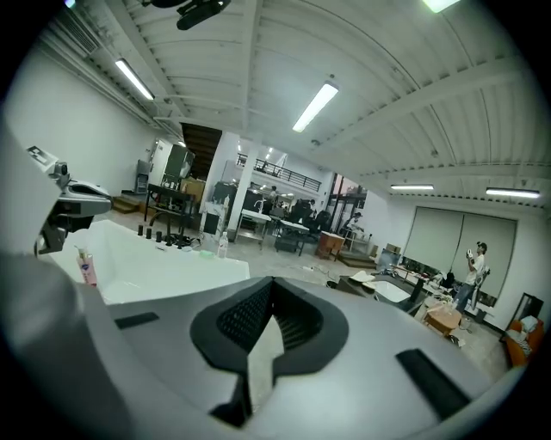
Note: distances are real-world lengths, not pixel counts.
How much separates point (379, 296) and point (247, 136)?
3.79m

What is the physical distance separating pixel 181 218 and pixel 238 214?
136.9 centimetres

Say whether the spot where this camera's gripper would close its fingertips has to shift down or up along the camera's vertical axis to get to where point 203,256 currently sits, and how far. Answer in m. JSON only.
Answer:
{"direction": "down", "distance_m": 0.287}

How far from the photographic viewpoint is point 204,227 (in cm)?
260.9

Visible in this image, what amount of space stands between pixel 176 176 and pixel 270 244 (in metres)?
3.23

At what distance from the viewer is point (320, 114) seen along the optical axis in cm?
189.8

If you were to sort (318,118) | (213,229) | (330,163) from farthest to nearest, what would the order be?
(330,163)
(213,229)
(318,118)

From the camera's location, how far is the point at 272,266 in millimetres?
2415

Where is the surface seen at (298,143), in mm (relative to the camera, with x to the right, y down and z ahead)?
(694, -1927, 3224)

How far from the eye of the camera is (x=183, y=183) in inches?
113.49

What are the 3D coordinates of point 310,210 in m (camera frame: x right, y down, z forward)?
(1.195, -0.155, 4.020)

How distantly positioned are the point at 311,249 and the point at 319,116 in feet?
11.64

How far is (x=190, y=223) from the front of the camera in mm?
3032

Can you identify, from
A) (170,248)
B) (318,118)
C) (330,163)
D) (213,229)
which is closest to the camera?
(170,248)

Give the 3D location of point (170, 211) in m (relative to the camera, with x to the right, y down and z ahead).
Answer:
(-2.384, -0.073, 2.592)

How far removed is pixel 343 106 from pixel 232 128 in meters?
2.65

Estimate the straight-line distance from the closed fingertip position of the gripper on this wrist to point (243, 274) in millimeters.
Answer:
921

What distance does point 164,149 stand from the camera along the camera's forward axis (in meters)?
4.07

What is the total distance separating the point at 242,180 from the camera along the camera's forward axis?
10.145 ft

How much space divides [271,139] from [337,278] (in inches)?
148.39

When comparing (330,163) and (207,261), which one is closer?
(207,261)

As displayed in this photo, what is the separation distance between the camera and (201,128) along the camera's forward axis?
322.4 centimetres

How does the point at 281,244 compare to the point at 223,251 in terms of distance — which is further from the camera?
the point at 281,244

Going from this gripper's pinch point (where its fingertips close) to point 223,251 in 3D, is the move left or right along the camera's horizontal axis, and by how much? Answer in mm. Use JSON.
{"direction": "left", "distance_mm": 401}

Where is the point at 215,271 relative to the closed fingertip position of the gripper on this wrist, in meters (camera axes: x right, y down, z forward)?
(-0.400, 0.355, 0.734)

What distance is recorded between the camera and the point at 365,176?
358.6 cm

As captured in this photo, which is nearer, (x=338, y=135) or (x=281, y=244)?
(x=338, y=135)
